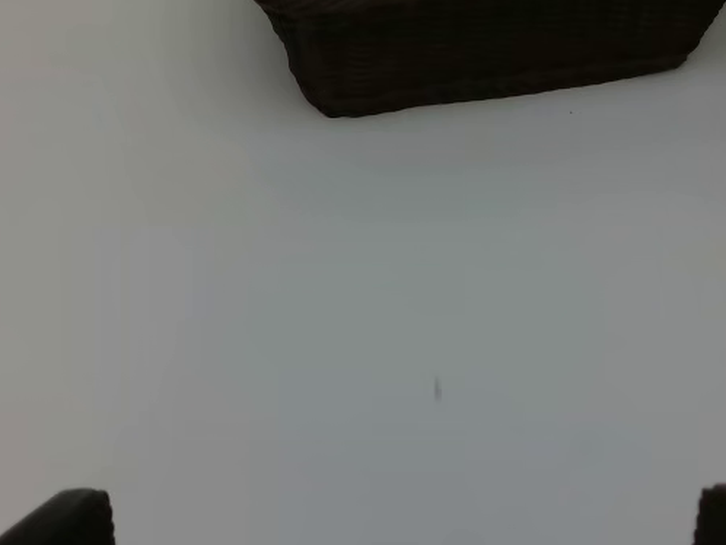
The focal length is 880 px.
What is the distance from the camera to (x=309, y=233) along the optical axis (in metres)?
0.49

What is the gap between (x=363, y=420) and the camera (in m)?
0.42

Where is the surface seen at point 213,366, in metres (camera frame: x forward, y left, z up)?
(0.437, 0.074, -0.047)

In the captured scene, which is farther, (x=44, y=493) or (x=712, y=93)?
(x=712, y=93)

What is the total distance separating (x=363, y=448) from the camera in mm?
408

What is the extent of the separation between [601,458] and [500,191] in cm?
16.9

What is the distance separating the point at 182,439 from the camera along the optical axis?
413 mm

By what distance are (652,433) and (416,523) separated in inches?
4.69

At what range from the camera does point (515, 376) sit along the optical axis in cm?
42.9

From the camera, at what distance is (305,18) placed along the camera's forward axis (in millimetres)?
452

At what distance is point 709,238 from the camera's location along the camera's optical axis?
47.9 cm

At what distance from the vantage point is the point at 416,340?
44.3cm

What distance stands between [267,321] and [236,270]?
0.04 meters

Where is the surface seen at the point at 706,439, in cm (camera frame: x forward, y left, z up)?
(40.6, -15.9, -7.7)

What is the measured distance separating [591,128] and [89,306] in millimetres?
305

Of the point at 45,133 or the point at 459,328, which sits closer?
the point at 459,328

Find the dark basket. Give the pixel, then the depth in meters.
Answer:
(489, 41), 0.497 meters
